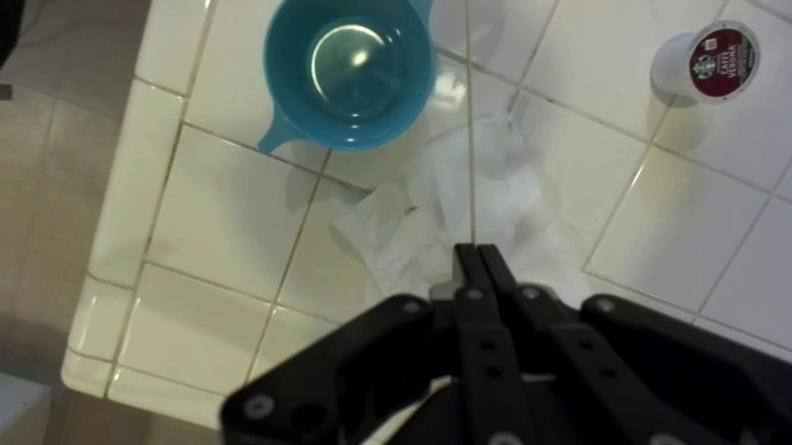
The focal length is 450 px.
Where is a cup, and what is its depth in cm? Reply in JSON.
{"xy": [350, 133], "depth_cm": 29.5}
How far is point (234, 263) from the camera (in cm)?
35.0
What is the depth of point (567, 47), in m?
0.318
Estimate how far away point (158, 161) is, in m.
0.326
